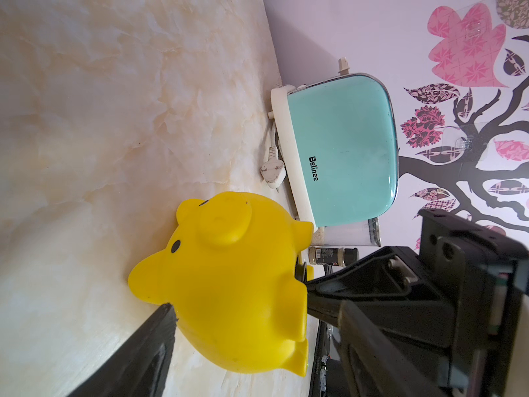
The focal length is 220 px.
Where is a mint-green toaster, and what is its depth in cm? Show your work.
Location: (335, 121)
Edges: (326, 80), (353, 222)
Apparent size = sqrt((353 - 326)^2 + (222 - 80)^2) = 145 px
Physical size ≈ 25.4 cm
Distance = focal length * physical size / apparent size = 220 * 25.4 / 145 = 38.5 cm
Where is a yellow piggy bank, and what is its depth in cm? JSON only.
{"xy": [222, 270], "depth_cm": 12.1}
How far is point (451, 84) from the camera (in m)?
0.47
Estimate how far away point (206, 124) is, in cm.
23.6
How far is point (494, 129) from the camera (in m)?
0.47
